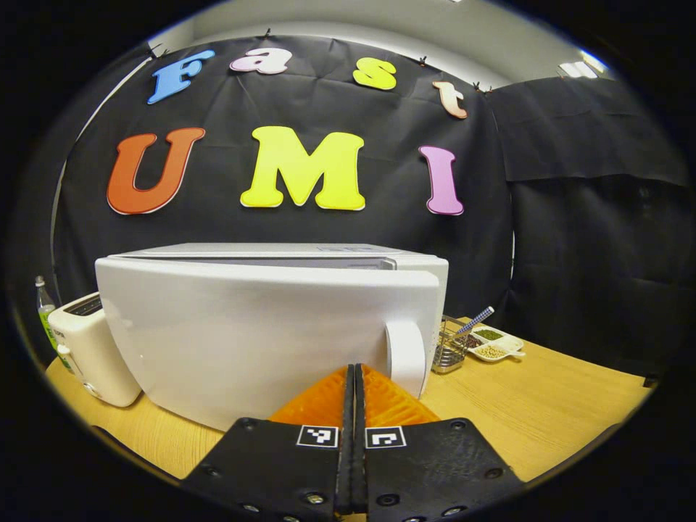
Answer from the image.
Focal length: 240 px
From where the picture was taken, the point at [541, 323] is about 27.6 inches away.
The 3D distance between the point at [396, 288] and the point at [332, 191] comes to 21.1 inches.
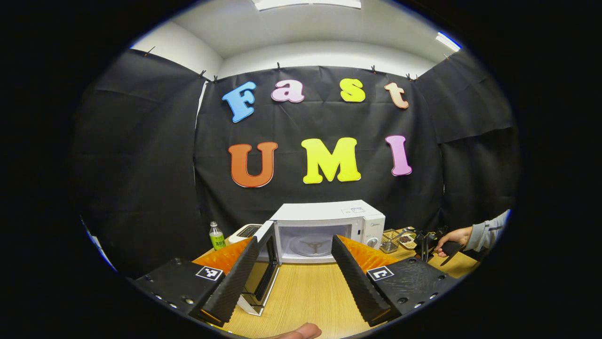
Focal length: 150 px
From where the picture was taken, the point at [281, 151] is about 34.5 inches away.
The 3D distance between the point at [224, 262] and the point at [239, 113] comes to 40.7 inches.
